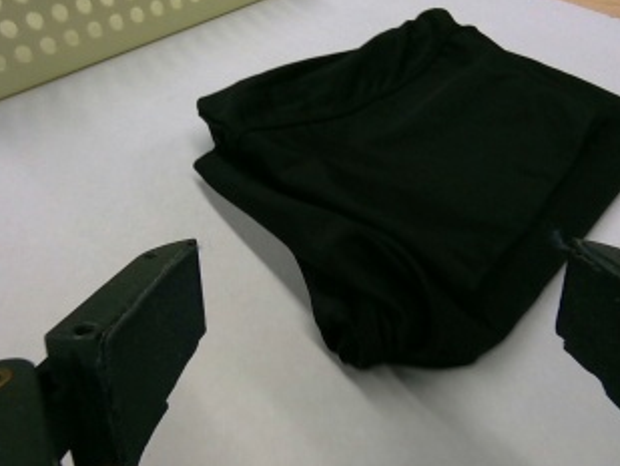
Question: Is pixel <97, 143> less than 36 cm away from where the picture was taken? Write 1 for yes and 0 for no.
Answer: 1

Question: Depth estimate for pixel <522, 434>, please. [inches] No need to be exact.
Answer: approx. 5 in

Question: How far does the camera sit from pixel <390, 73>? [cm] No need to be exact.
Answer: approx. 25 cm

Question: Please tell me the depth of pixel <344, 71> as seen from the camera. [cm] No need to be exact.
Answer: approx. 25 cm

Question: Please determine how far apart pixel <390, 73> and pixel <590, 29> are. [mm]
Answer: approx. 170 mm

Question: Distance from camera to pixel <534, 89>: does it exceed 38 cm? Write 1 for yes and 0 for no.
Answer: 0

